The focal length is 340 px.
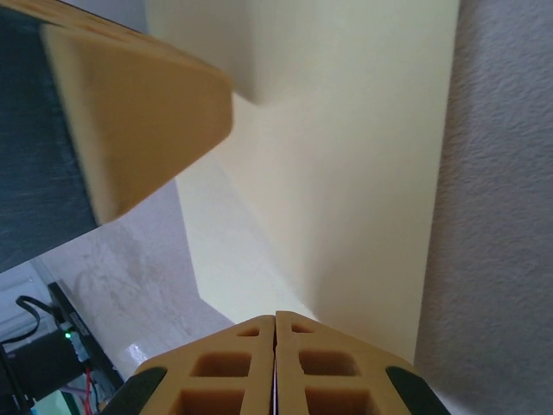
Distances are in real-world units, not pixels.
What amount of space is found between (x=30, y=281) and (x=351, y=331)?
2.423 feet

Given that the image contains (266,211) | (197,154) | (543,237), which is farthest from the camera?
(266,211)

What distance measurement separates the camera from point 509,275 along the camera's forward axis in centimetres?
6.2

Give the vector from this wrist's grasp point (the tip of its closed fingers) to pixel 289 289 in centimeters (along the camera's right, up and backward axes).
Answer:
(0.4, 0.7, -1.5)

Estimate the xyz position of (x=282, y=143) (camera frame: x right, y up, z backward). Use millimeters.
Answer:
(2, 16, -91)

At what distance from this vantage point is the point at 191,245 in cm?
14.6

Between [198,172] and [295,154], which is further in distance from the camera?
[198,172]

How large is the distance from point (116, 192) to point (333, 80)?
0.167 feet

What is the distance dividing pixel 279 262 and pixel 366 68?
0.206ft

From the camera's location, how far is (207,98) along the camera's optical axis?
7.7cm

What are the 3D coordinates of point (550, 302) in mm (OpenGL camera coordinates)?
(48, -17, -59)

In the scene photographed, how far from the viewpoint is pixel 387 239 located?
78 mm

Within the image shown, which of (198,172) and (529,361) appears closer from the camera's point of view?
(529,361)

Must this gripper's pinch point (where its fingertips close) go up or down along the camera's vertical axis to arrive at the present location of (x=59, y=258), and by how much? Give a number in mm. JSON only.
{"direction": "down", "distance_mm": 28}

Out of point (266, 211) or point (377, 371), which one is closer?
point (377, 371)

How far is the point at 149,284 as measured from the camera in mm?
200

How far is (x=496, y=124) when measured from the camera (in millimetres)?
56

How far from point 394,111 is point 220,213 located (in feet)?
0.240

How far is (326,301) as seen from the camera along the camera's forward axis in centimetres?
9.9

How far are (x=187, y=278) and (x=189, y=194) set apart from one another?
0.047m

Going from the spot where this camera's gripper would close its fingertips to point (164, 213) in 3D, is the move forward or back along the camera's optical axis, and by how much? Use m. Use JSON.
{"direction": "forward", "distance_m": 0.061}

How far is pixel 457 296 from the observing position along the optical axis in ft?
0.232

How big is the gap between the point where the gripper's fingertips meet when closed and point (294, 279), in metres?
0.017

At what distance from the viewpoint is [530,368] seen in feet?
0.213

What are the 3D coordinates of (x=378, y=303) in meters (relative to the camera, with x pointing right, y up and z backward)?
(0.026, -0.025, -0.086)

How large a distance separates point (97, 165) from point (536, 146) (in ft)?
0.243

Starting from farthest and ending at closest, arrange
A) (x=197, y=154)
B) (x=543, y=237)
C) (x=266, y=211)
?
1. (x=266, y=211)
2. (x=197, y=154)
3. (x=543, y=237)
